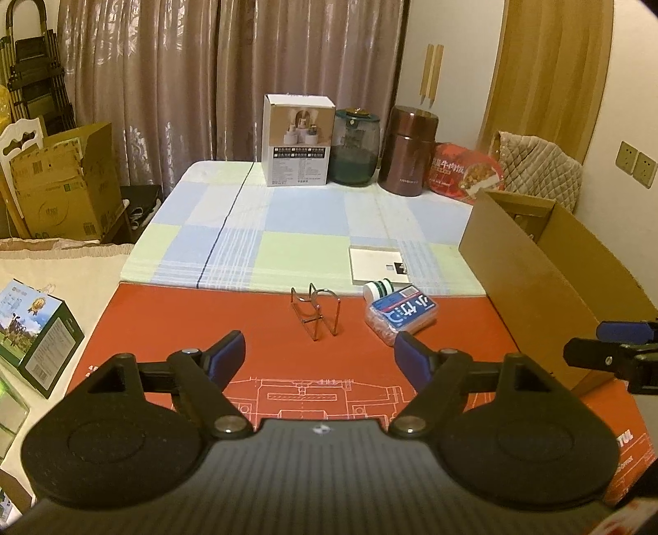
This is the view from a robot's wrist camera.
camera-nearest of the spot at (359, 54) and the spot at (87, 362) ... the spot at (87, 362)
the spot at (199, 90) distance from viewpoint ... 125.6 cm
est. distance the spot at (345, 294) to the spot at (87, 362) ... 34.7 cm
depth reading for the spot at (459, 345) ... 35.8 cm
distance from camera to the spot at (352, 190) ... 65.9 cm
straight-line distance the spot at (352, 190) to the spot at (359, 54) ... 101.2 cm
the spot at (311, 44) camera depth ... 116.6 cm
